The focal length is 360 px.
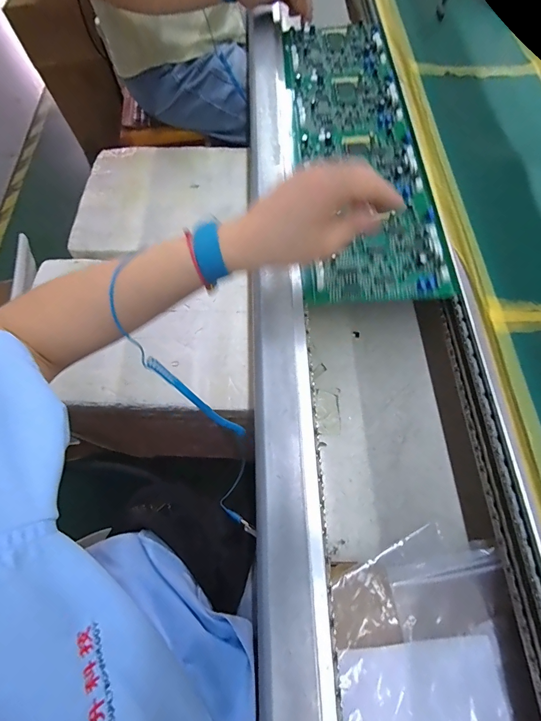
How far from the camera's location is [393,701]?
30.3 centimetres

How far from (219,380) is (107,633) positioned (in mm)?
394

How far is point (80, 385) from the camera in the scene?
1.899 feet

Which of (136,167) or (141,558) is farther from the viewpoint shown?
(136,167)

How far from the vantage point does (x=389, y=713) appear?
0.300 m

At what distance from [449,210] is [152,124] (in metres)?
0.832

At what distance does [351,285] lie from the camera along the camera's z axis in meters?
0.364

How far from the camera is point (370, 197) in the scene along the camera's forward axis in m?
0.277

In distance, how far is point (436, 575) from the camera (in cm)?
31.7

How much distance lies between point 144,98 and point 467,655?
3.653 feet

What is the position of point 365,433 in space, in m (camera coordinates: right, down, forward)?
(0.106, 0.081, 0.404)

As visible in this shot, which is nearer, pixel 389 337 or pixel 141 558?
pixel 141 558

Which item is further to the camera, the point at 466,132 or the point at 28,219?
the point at 28,219

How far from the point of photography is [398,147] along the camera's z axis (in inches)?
17.23

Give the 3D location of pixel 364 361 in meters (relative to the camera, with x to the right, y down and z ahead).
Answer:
(0.114, 0.001, 0.441)

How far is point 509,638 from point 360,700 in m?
0.140

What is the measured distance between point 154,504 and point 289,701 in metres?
0.288

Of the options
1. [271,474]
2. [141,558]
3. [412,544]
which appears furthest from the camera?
[141,558]

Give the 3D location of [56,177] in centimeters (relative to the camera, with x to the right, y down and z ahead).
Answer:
(-94.2, -80.6, 159.5)

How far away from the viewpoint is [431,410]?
0.415m

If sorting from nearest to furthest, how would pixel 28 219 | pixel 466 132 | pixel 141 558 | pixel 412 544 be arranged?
pixel 412 544, pixel 141 558, pixel 466 132, pixel 28 219

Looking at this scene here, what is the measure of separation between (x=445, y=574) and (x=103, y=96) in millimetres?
1815

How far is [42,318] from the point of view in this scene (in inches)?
11.51
